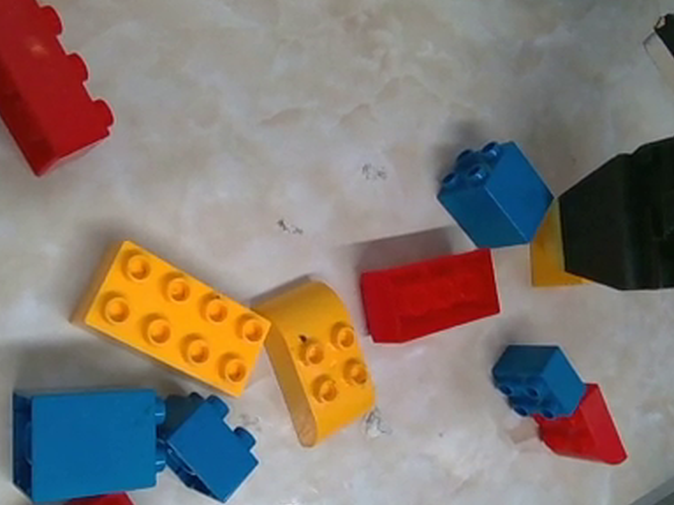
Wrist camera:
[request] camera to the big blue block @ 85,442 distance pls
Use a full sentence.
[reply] The big blue block @ 85,442 lies at roughly 205 mm from the camera.
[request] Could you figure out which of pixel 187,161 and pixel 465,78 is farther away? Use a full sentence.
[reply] As for pixel 187,161 and pixel 465,78, the farther away is pixel 465,78.
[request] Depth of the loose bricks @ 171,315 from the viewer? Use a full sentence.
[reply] The distance from the camera to the loose bricks @ 171,315 comes out to 238 mm.
